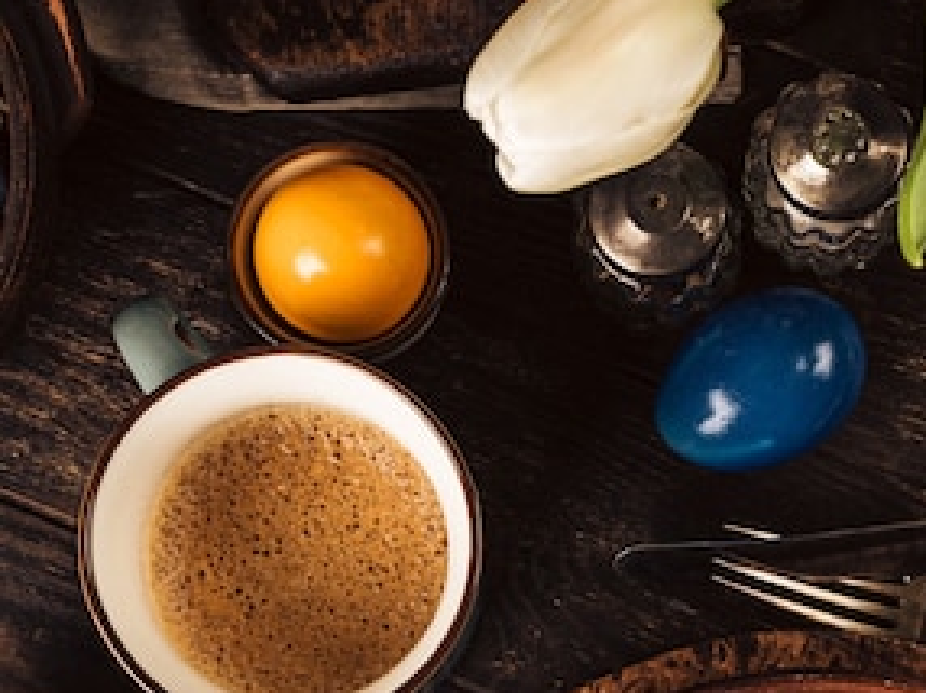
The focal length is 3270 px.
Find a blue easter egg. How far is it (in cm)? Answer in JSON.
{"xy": [762, 380], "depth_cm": 80.3}
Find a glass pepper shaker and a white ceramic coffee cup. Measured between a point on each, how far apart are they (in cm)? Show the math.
Glass pepper shaker: at (827, 173), depth: about 80.5 cm
White ceramic coffee cup: at (166, 445), depth: about 81.4 cm
Gap in the image plane: about 17.7 cm
Depth gap = 81.4 - 80.5 = 0.9 cm
Distance = sqrt(gap in the image plane^2 + depth gap^2) = sqrt(17.7^2 + 0.9^2) = 17.7 cm
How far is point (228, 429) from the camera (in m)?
0.82
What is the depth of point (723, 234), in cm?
82.0
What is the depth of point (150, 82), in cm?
82.8
